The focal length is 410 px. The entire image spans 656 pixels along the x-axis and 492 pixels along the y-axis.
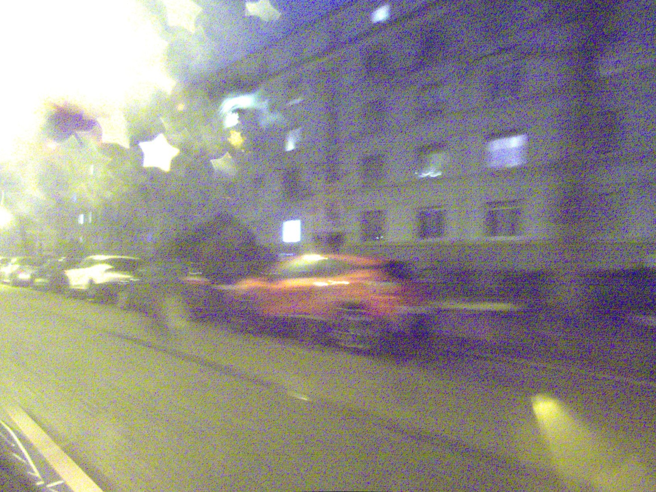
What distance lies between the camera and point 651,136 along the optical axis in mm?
13966

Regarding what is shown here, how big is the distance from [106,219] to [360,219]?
38.6m

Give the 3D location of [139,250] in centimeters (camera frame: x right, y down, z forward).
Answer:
(-1914, 40, 4253)

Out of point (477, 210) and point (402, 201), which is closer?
point (477, 210)

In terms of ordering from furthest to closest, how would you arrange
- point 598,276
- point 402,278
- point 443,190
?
point 443,190 → point 598,276 → point 402,278

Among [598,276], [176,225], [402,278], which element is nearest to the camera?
[402,278]

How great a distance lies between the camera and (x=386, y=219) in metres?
21.7

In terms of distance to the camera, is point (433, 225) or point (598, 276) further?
point (433, 225)

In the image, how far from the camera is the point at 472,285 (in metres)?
11.1

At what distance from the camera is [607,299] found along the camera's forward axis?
29.0ft

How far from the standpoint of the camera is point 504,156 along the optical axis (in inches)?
696

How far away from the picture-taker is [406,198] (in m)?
20.8

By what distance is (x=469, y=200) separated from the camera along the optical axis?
18.5 meters

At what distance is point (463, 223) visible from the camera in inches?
731

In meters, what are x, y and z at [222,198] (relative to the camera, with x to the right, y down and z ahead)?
(-8.29, -3.64, 32.61)

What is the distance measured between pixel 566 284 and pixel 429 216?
12.2m

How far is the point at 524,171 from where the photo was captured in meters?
16.9

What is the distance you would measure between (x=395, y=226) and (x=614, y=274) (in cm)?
1289

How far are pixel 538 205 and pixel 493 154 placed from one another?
318cm

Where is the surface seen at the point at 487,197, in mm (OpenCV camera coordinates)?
(7102, -2114, 17917)

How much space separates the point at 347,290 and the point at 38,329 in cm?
639

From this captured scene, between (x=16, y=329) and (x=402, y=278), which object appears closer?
(x=402, y=278)

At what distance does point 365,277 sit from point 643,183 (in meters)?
13.3
